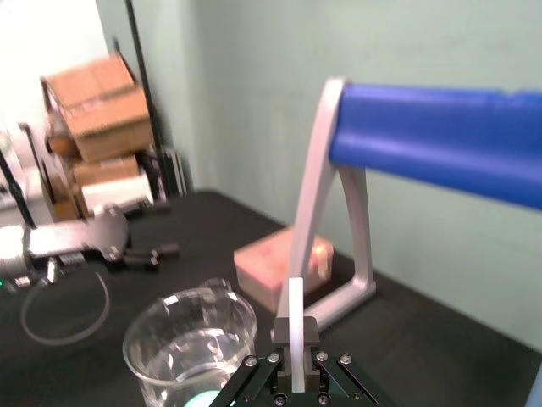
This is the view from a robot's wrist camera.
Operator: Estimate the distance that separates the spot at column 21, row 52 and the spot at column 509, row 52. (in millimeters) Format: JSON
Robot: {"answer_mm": 2561}
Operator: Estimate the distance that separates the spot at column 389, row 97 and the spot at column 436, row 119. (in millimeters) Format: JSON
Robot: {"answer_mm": 44}
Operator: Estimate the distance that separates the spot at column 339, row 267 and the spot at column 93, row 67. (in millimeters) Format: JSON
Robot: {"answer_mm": 1608}
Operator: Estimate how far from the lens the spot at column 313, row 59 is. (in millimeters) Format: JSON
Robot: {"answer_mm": 822}
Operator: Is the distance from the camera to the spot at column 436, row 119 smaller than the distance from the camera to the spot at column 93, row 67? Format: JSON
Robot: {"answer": true}
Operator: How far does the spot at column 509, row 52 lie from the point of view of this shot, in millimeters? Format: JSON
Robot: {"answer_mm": 508}
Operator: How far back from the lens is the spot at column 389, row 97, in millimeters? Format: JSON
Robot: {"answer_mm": 266}
